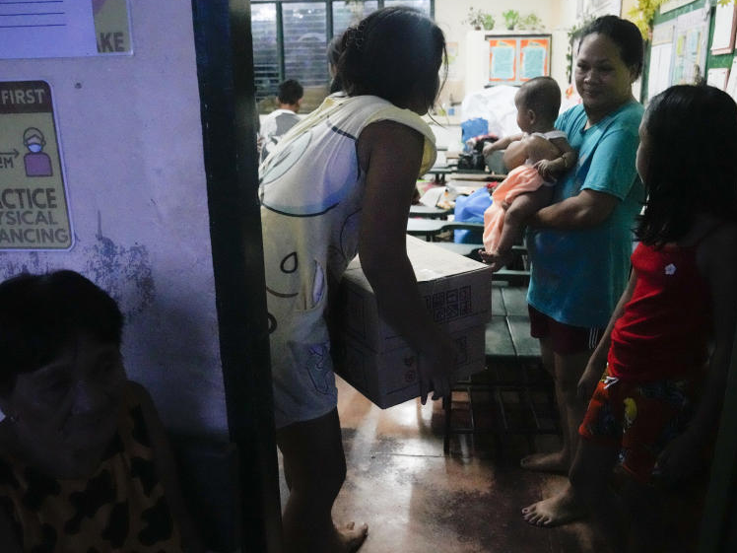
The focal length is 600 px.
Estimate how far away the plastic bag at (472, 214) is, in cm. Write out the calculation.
Edges: (478, 188), (478, 244)
True span ≈ 31.3 cm
Apparent span = 244 - 188 = 56 px
Distance from the camera = focal length * true span / apparent span = 600 * 31.3 / 56 = 335.4 cm
